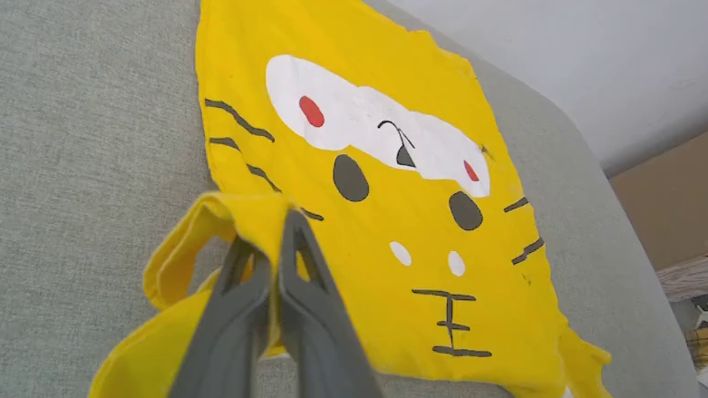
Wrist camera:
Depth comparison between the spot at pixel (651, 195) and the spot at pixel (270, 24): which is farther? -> The spot at pixel (651, 195).
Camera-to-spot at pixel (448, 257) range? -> About 0.339 metres.
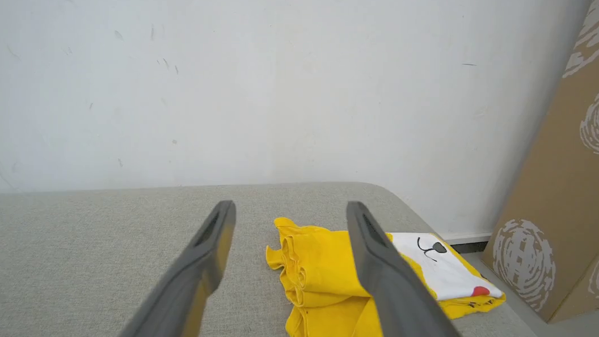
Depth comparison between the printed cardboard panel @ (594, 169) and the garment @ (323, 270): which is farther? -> The printed cardboard panel.
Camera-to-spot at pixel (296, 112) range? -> About 0.634 metres.
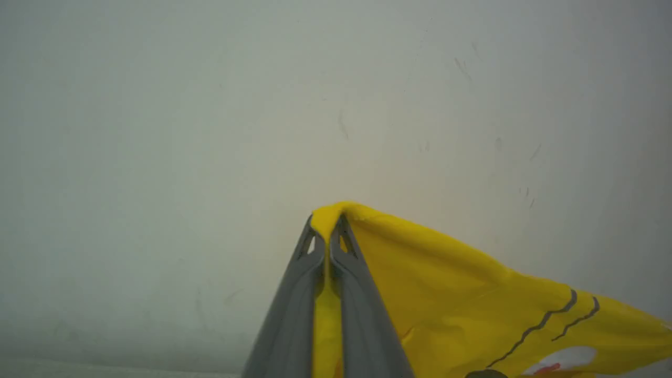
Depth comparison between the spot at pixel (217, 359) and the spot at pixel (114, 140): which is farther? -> The spot at pixel (217, 359).
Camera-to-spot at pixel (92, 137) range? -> About 0.245 metres.
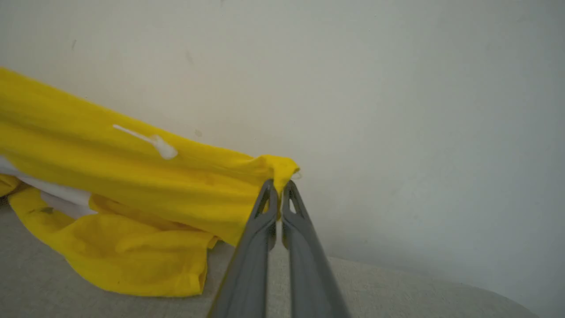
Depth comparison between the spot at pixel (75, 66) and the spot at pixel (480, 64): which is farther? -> The spot at pixel (75, 66).
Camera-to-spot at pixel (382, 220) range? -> About 0.314 metres.
